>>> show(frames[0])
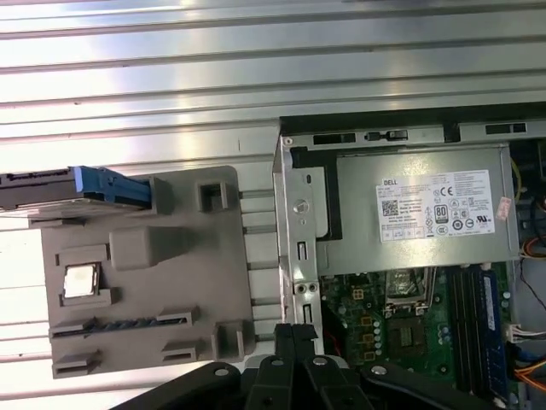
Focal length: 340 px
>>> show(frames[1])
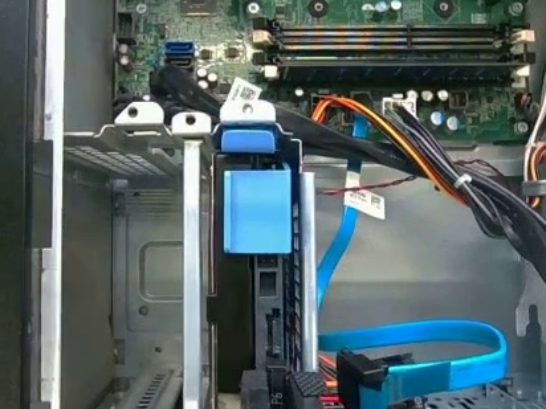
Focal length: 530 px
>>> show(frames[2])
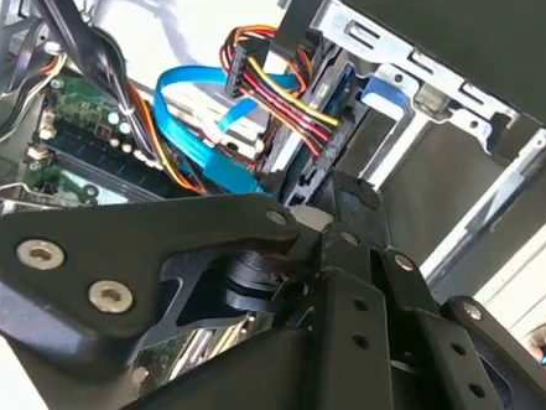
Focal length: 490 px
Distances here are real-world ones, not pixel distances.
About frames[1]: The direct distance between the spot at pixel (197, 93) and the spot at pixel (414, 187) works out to 155 millimetres.
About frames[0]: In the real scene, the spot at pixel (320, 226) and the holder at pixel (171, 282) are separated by 219 millimetres, point to point.
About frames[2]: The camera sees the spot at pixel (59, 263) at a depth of 77 millimetres.
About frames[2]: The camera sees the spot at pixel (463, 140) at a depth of 283 millimetres.
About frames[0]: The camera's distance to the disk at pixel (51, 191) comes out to 218 millimetres.
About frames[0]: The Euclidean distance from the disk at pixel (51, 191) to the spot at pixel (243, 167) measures 199 millimetres.
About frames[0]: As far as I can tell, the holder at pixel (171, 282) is 364 millimetres from the camera.
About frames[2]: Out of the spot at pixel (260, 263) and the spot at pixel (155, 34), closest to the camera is the spot at pixel (260, 263).
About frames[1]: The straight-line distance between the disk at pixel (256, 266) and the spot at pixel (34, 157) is 75 millimetres.
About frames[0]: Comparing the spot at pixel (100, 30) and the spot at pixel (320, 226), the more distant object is the spot at pixel (100, 30).
